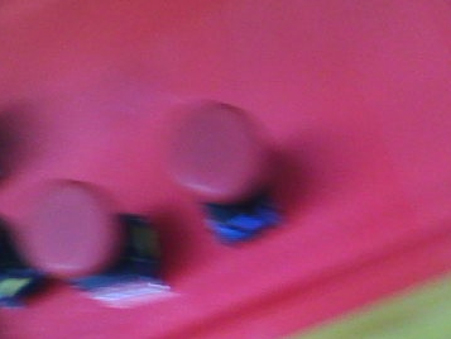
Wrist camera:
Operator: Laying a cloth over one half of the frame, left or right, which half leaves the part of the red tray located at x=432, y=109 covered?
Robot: Right.
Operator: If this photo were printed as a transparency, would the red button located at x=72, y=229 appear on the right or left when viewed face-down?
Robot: Right.
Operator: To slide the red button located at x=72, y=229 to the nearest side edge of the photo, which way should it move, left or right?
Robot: Left.
